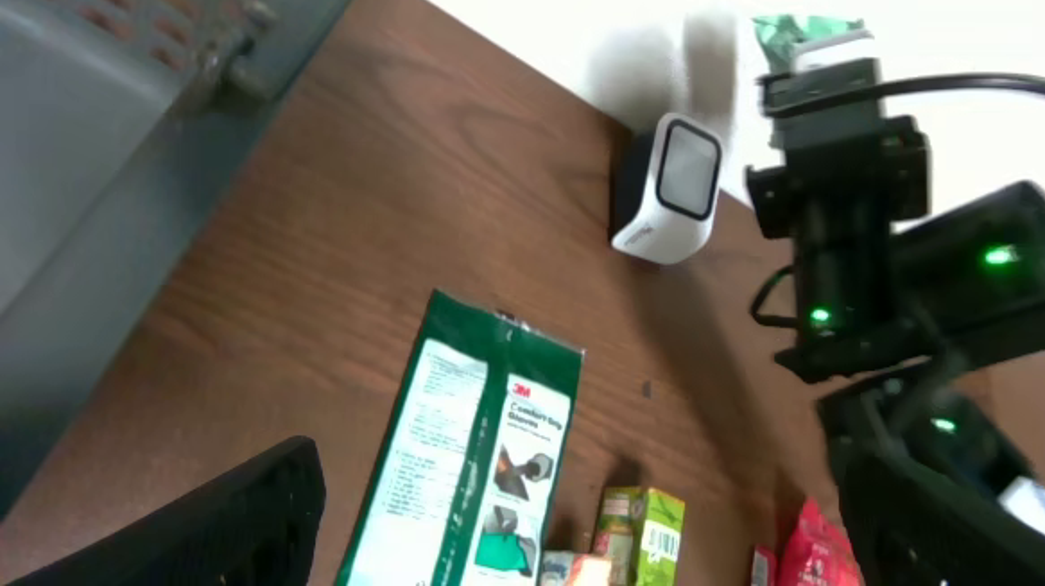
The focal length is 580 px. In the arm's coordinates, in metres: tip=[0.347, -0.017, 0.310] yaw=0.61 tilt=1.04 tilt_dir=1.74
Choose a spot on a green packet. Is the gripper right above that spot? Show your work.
Green packet: pixel (459, 490)
Going straight down, the gripper lands at: (243, 508)
Gap right in the image ≈ 0.126 m
Gap up in the image ≈ 0.016 m
Image right, in the arm's axes = (cos(yaw), sin(yaw)) = (cos(0.61), sin(0.61)) = (0.820, 0.573)
Image up, in the arm's axes = (-sin(yaw), cos(yaw)) = (-0.573, 0.820)
Move = gap right · image right + gap up · image up = 0.126 · (0.820, 0.573) + 0.016 · (-0.573, 0.820) = (0.094, 0.085) m
Target = tip + move = (0.347, -0.017) + (0.094, 0.085) = (0.441, 0.068) m
Distance to move = √(0.094² + 0.085²) = 0.127 m
Lined up (within 0.02 m)? 0.127 ≥ 0.02, so no
